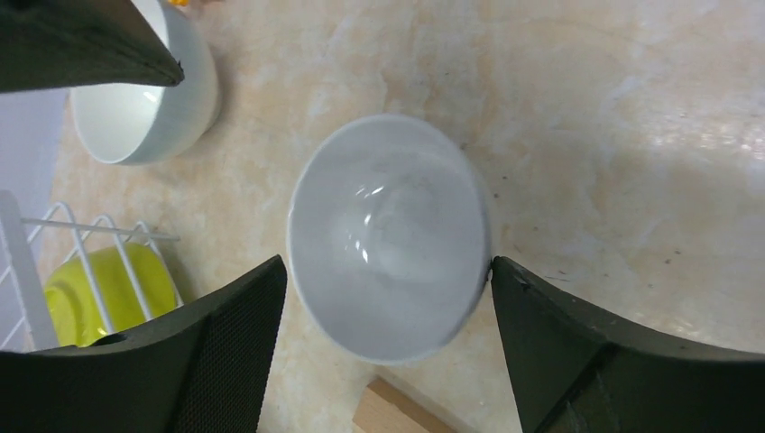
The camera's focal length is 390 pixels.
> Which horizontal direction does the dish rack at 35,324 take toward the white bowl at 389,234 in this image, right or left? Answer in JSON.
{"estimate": "right"}
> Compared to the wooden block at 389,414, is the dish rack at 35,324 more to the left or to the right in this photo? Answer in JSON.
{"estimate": "left"}
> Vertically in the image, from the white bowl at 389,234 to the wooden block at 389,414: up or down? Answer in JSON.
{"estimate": "down"}
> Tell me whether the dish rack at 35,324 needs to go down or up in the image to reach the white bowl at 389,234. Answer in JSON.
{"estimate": "up"}
